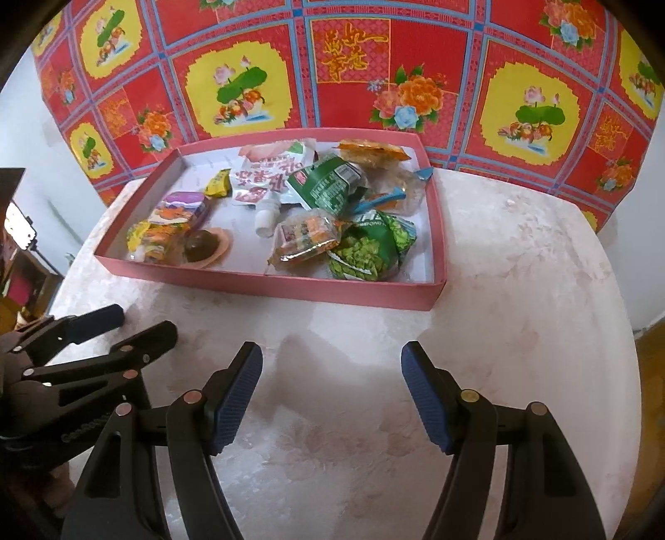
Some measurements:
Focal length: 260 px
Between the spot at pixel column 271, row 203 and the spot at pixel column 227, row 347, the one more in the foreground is the spot at pixel column 227, row 347.
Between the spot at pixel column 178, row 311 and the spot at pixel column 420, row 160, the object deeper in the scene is the spot at pixel column 420, row 160.
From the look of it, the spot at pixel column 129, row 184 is 27 cm from the camera.
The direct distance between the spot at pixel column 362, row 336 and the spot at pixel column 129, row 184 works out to 39 cm.
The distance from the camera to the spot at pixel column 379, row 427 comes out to 11 cm.
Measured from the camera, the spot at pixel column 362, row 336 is 14 cm away.
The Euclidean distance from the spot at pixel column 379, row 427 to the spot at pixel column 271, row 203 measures 17 cm.
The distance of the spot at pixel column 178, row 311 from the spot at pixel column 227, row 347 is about 5 cm.
